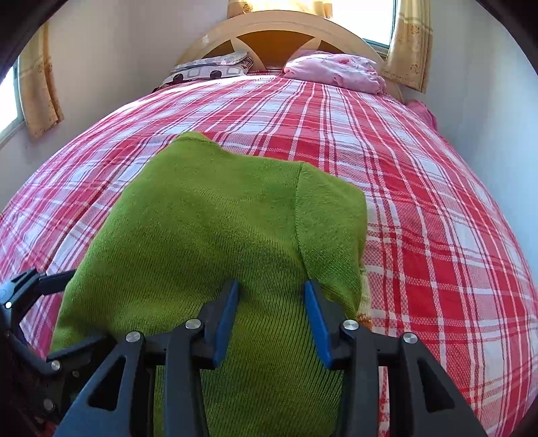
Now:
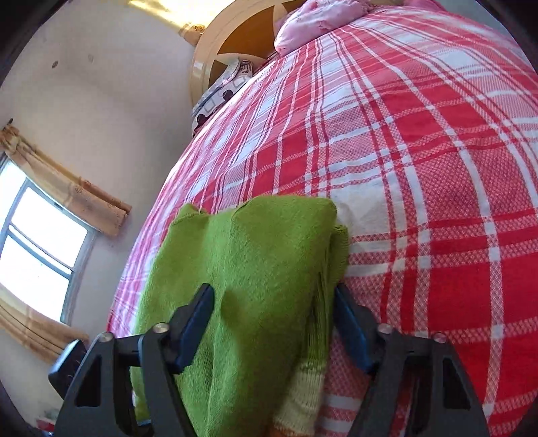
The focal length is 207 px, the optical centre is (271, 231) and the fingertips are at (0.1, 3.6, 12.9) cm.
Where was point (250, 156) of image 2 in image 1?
[261, 134]
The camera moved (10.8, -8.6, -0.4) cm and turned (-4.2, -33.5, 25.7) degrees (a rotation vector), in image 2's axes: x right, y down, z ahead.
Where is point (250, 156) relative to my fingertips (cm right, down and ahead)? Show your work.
Match in image 1: (261, 134)
Lens distortion: small
With the camera's turn undone = (261, 134) rotated by (4.2, 33.5, -25.7) degrees = (336, 92)
Parallax in x = 336 - 250 = 86 px
Pixels from centre = 336 - 271 = 65 px
Depth = (focal length × move right - pixels from centre × move ahead) / parallax = (207 × 10.8 - 65 × (-0.4)) / 86 = (2235.6 - (-26)) / 86 = 2261.6 / 86 = 26.3 cm
Right of the camera ≈ -2.8 cm
Down from the camera ≈ -10.0 cm
From the fingertips = (right, down, depth) - fingertips = (-2.8, -10.0, 26.3) - (0.1, 3.6, 12.9) = (-2.9, -13.6, 13.4) cm
Between the fingers? no
